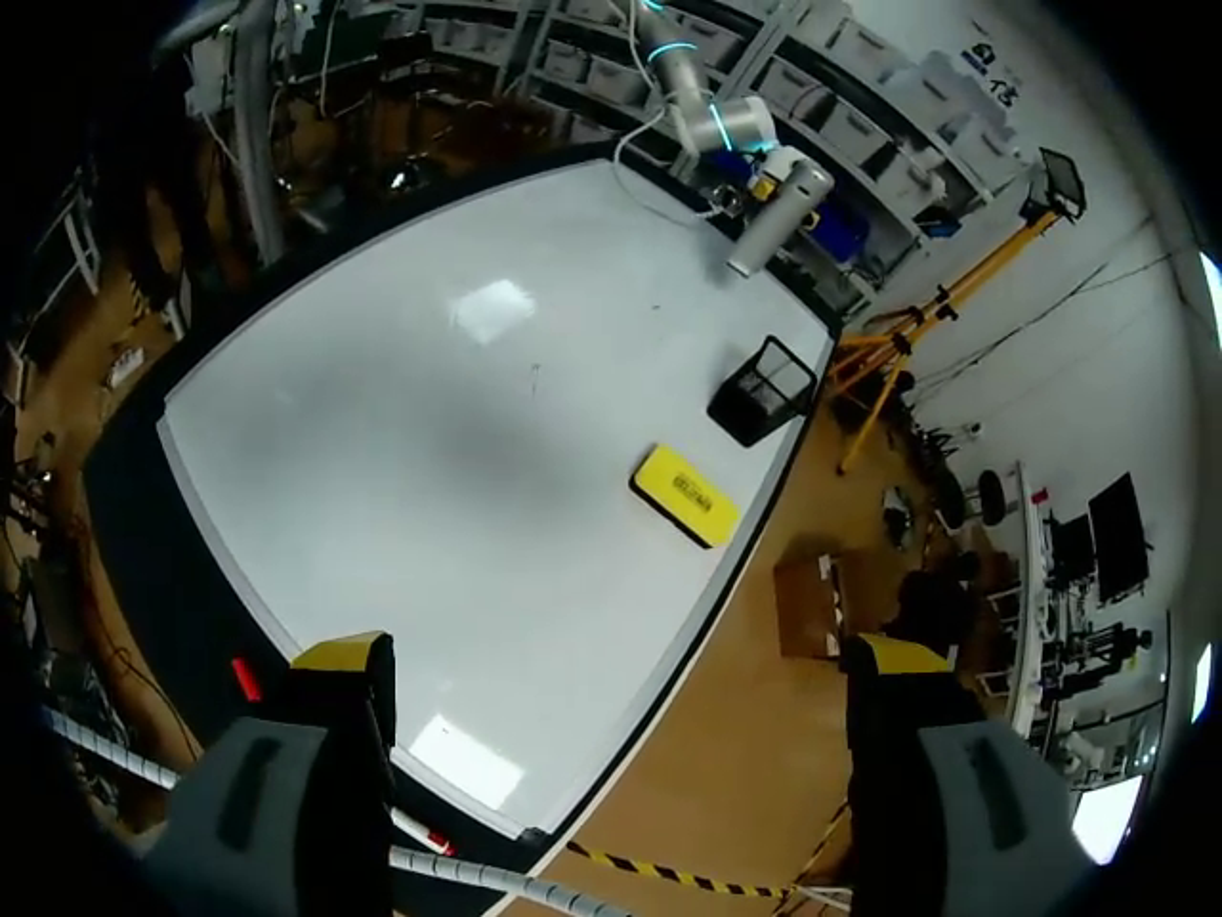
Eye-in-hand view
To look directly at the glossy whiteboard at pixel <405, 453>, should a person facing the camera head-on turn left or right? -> right
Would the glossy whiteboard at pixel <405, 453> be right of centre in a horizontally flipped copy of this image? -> yes
